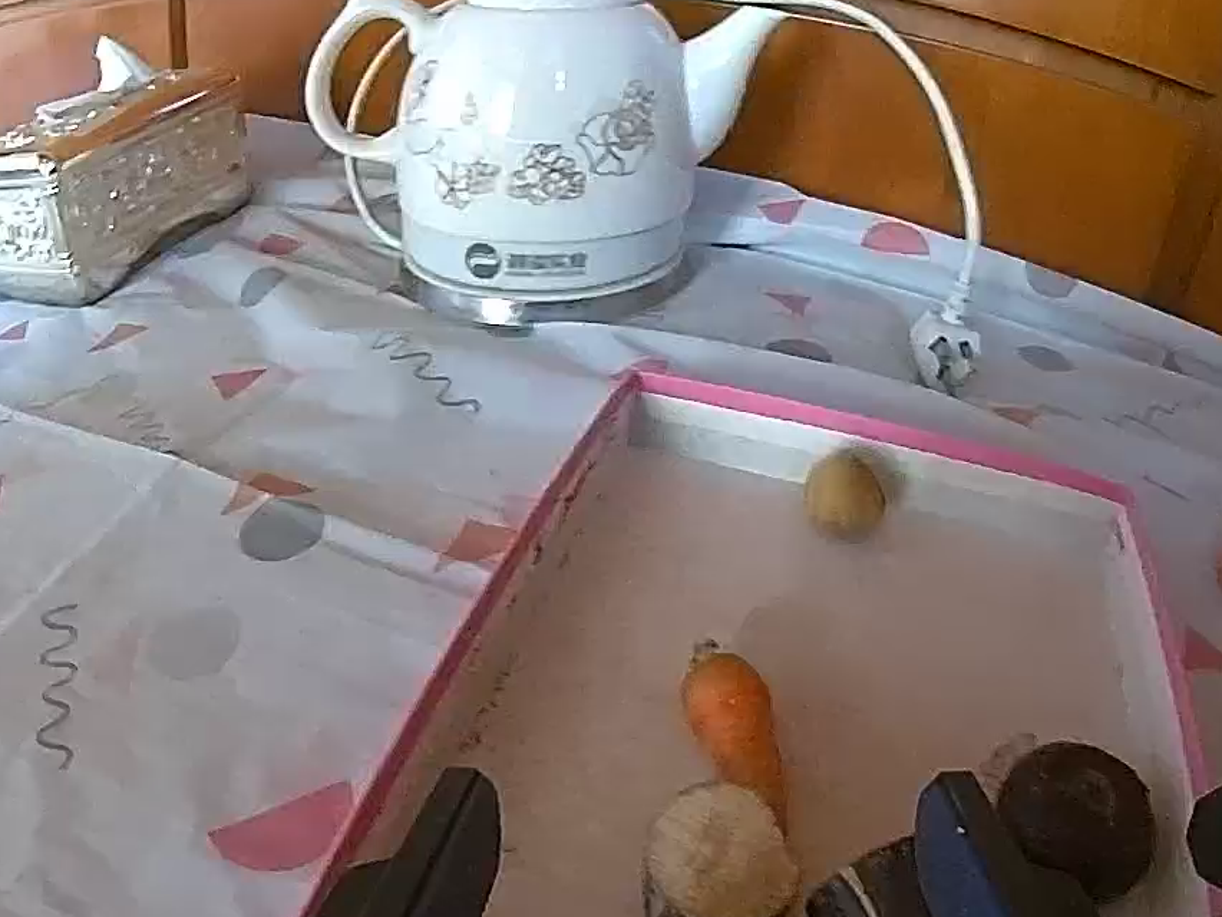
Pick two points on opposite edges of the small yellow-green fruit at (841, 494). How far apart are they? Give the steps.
Actual size ≈ 2.9 cm
Opposite edges: (813, 466), (875, 527)
Apparent size = sqrt((875 - 813)^2 + (527 - 466)^2) = 87 px
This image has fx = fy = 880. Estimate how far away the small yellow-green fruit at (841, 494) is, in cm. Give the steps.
Distance from the camera = focal length * actual size / apparent size = 880 * 2.9 / 87 = 29.3 cm
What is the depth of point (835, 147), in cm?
47.5
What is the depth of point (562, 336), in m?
0.380
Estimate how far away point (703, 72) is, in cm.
37.0
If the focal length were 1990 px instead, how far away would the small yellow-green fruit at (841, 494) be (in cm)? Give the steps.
Distance from the camera = focal length * actual size / apparent size = 1990 * 2.9 / 87 = 66.3 cm
